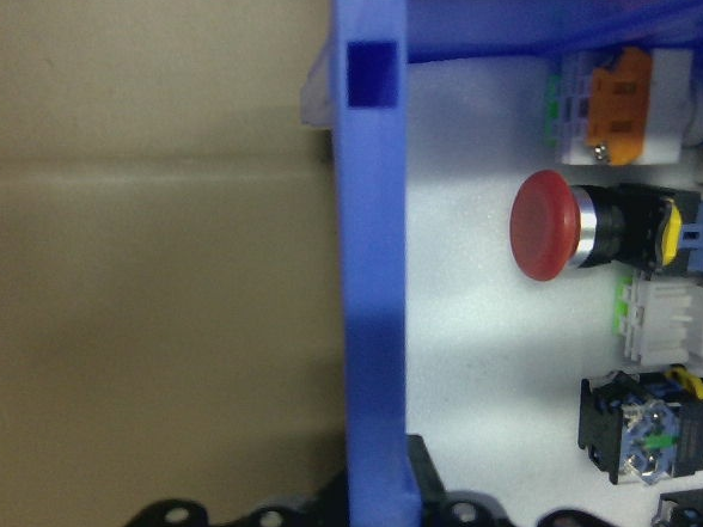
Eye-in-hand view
Compare the depth of the spot at column 552, row 302 and the spot at column 285, row 345. Which is farther?
the spot at column 285, row 345

How far is the spot at column 270, row 436 from where the picture was taken?
roughly 281 mm

How far is the spot at column 221, row 155 beyond the spot at column 490, row 204 as seen from the camera?
roughly 46 mm

Tell me the distance from the viewpoint to the spot at column 28, row 433.
roughly 264 mm

Say the depth of the spot at column 300, row 126.
roughly 252 mm

